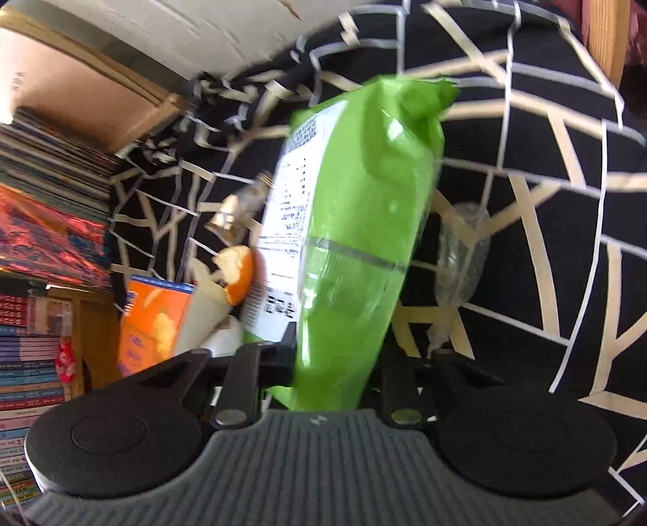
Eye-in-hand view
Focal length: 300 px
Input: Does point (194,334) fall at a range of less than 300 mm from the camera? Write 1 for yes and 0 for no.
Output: 1
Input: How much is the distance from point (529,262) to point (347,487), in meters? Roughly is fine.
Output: About 0.15 m.
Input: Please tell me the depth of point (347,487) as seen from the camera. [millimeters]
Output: Point (347,487) sits about 39 mm away.
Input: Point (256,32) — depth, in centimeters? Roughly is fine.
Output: I'd estimate 22 cm.
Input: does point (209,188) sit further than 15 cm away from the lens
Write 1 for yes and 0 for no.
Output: 1
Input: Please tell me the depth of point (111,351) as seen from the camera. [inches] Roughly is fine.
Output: Looks like 13 in.
